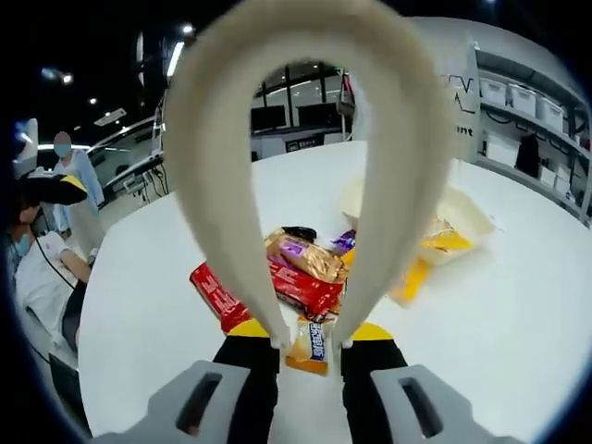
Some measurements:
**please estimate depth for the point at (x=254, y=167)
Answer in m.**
0.583 m

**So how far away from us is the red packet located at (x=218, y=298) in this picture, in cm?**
14.3 cm

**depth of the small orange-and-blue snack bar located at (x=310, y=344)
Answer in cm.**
10.0 cm

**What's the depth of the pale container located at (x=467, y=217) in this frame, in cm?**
21.1 cm

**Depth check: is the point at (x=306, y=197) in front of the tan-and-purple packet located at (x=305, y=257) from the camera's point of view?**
no

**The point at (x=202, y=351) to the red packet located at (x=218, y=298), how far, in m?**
0.048 m

